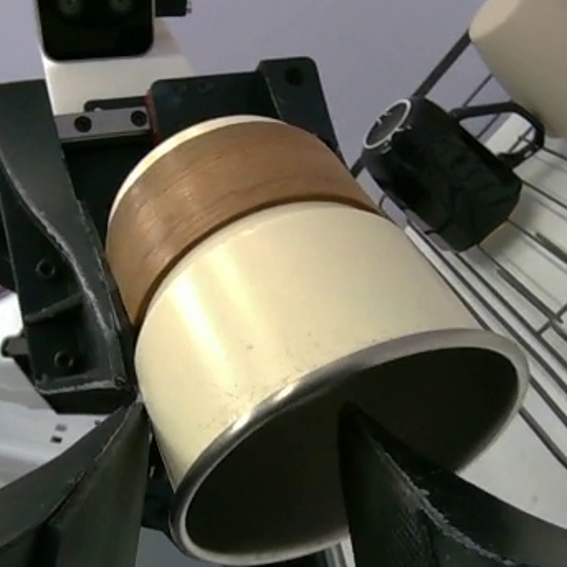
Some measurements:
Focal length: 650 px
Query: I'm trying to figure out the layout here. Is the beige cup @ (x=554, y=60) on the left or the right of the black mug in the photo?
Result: Right.
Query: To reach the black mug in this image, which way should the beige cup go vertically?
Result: Down.
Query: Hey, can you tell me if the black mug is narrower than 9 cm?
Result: No.
